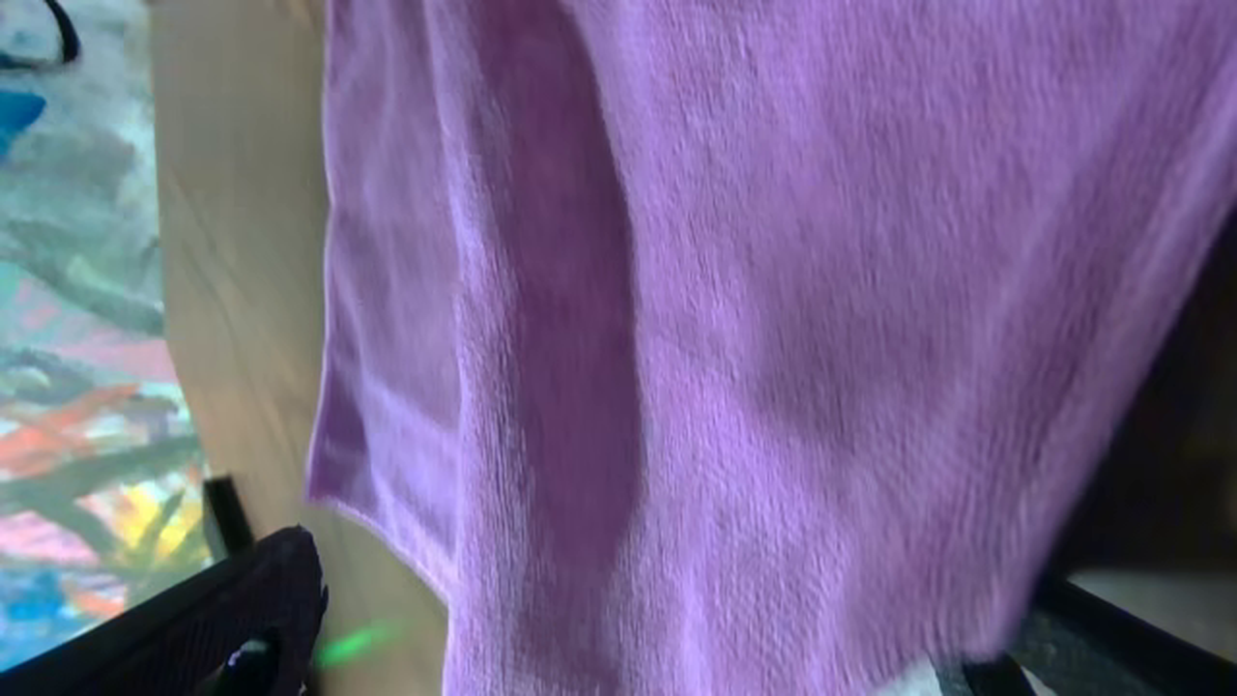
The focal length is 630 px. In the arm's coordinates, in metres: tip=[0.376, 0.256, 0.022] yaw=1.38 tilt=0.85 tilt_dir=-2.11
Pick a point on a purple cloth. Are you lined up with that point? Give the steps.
Purple cloth: pixel (766, 250)
Where the gripper would land if lowered straight down: (749, 509)
Gap right in the image ≈ 0.000 m
Gap up in the image ≈ 0.048 m
Image right, in the arm's axes = (cos(yaw), sin(yaw)) = (cos(1.38), sin(1.38)) = (0.190, 0.982)
Image up, in the arm's axes = (-sin(yaw), cos(yaw)) = (-0.982, 0.190)
Move = gap right × image right + gap up × image up = 0.000 × (0.190, 0.982) + 0.048 × (-0.982, 0.190) = (-0.047, 0.009) m
New position = tip + move = (0.376, 0.256) + (-0.047, 0.009) = (0.329, 0.265) m
Distance to move = √((-0.047)² + 0.009²) = 0.048 m
Lined up (within 0.02 m)? 0.048 ≥ 0.02, so no
